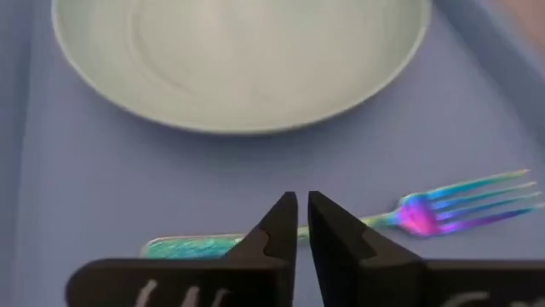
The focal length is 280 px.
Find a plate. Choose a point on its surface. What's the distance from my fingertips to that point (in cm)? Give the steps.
Where the fingertips would meet: at (300, 201), depth: about 10.9 cm
Plate: at (216, 66), depth: about 19.1 cm
Ahead = object depth - fingertip depth = 19.1 - 10.9 = 8.2 cm
Right of the fingertips: about -5.0 cm
Down from the fingertips: about -7.9 cm
Straight-line distance = sqrt(ahead^2 + right^2 + down^2) = sqrt(8.2^2 + (-5.0)^2 + (-7.9)^2) = 12.4 cm
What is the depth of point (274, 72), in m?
0.190
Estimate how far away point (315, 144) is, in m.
0.171
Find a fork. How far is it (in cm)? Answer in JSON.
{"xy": [428, 211], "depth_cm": 15.3}
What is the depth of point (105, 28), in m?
0.192
